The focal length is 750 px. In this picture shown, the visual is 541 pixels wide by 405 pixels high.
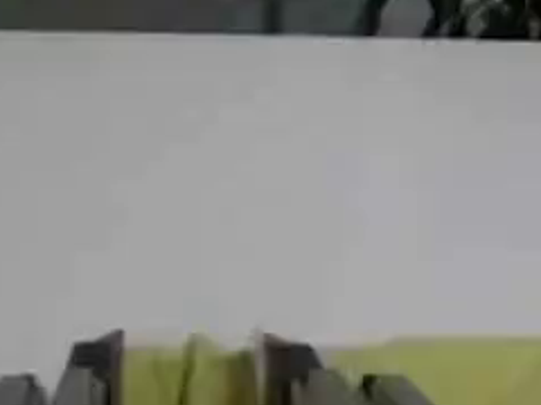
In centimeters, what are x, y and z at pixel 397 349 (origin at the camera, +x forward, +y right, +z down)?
(25.3, 4.0, 4.8)

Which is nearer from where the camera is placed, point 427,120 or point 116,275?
point 116,275

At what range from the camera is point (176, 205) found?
310 mm

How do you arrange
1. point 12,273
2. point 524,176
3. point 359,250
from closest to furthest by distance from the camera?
1. point 12,273
2. point 359,250
3. point 524,176

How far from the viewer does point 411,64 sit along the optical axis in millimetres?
487

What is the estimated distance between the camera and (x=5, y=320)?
236 mm

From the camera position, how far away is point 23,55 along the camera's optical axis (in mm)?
431

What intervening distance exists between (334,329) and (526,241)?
0.349 ft

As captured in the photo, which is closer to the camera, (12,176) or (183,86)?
(12,176)

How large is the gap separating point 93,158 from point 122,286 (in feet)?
0.31

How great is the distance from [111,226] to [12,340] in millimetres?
73

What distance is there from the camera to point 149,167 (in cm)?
33.4

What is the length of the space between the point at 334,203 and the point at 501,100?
17.0 centimetres

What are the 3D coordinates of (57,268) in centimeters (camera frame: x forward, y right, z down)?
(26.2, -7.8, 2.4)

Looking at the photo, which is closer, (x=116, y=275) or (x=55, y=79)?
(x=116, y=275)

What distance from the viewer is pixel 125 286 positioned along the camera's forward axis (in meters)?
0.26

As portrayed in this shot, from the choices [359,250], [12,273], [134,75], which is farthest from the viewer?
[134,75]

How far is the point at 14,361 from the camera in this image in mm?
222

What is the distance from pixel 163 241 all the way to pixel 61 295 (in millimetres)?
50

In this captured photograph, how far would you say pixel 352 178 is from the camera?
348 millimetres

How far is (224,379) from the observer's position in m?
0.22

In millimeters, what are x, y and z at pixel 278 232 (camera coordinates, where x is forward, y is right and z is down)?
(302, 2, 12)

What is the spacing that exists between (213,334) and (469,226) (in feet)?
0.43
